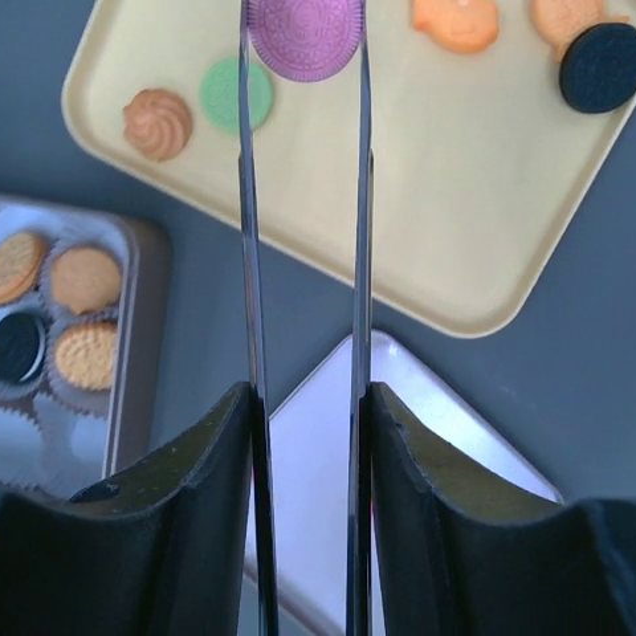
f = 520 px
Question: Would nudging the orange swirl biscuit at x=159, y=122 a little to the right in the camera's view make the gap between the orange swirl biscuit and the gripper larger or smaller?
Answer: smaller

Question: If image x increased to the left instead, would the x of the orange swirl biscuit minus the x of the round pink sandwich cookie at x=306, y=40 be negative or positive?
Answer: positive

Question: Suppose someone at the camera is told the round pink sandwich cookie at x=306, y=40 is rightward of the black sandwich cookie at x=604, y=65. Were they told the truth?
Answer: no

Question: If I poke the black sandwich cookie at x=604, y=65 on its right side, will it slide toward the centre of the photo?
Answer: yes

